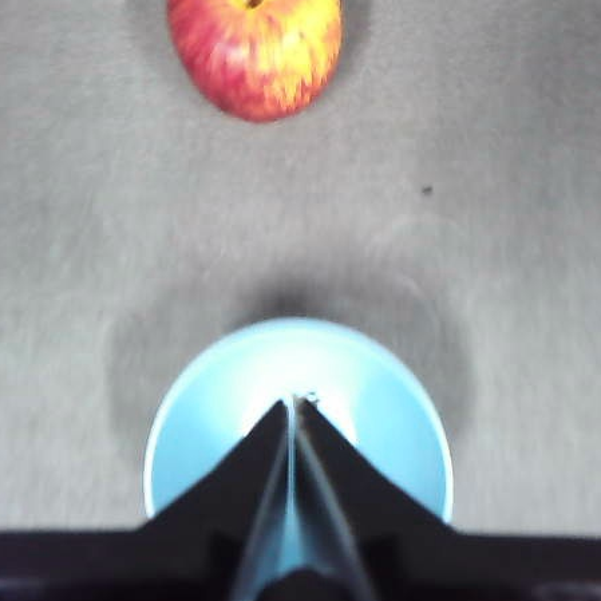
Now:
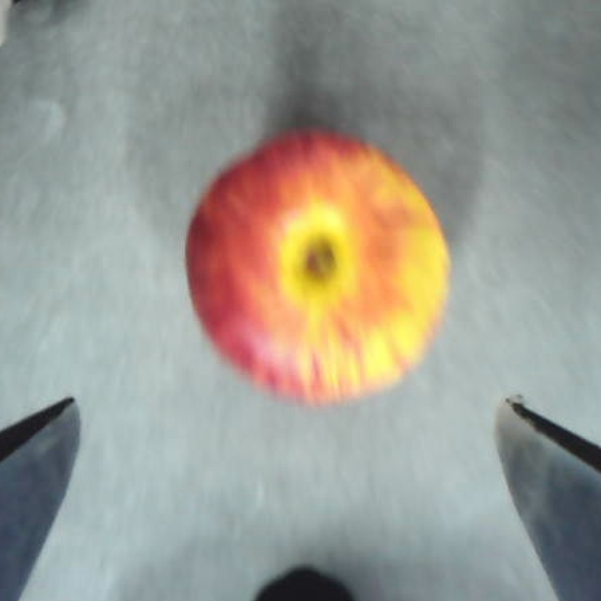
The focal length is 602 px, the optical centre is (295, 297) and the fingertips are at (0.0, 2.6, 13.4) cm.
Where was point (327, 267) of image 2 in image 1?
out of view
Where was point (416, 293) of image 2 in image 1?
out of view
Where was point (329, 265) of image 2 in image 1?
out of view
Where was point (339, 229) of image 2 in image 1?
out of view
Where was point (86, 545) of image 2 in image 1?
[87, 300]
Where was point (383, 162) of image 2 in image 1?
out of view
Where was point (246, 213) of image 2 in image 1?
out of view
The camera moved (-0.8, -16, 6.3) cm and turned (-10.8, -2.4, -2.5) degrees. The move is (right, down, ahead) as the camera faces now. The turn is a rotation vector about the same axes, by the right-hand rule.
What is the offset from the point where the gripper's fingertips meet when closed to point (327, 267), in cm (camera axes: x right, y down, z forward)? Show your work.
In image 1: out of view, so can't triangulate
Estimated depth ~ 15.4 cm
Right of the camera = (x - centre x) * depth / focal length = (327 - 295) * 15.4 / 602 = 0.8 cm
Down from the camera = (y - centre y) * depth / focal length = (267 - 297) * 15.4 / 602 = -0.8 cm
Offset = (right, down, depth) - fingertips = (0.8, -0.8, 15.4) - (0.0, 2.6, 13.4) = (0.8, -3.4, 2.0) cm
Would the fingertips close on that exact spot? no
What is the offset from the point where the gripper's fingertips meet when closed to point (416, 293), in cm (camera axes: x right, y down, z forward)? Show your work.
In image 1: out of view, so can't triangulate
Estimated depth ~ 15.5 cm
Right of the camera = (x - centre x) * depth / focal length = (416 - 295) * 15.5 / 602 = 3.1 cm
Down from the camera = (y - centre y) * depth / focal length = (293 - 297) * 15.5 / 602 = -0.1 cm
Offset = (right, down, depth) - fingertips = (3.1, -0.1, 15.5) - (0.0, 2.6, 13.4) = (3.1, -2.7, 2.1) cm
Would the fingertips close on that exact spot? no
